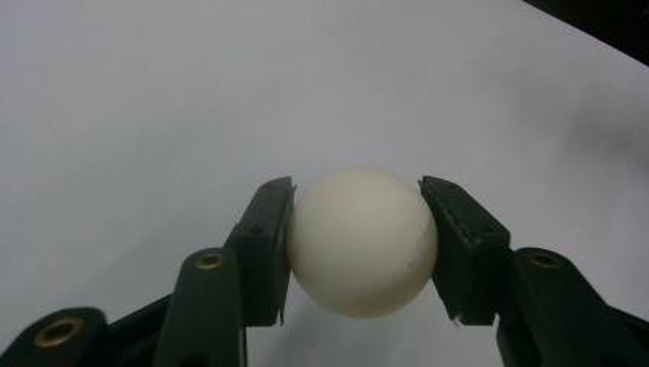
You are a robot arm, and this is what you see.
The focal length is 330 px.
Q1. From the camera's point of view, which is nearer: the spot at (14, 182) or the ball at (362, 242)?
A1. The ball at (362, 242).

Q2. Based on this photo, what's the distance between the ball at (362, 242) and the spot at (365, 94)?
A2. About 18.2 centimetres.

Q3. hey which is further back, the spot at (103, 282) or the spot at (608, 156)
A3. The spot at (608, 156).

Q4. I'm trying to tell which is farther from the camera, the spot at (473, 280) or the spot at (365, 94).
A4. The spot at (365, 94).

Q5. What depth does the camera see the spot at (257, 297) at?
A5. About 7.2 centimetres.

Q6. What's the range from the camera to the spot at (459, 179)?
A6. About 20.4 centimetres.

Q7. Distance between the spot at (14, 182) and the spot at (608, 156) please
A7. About 37.0 centimetres.

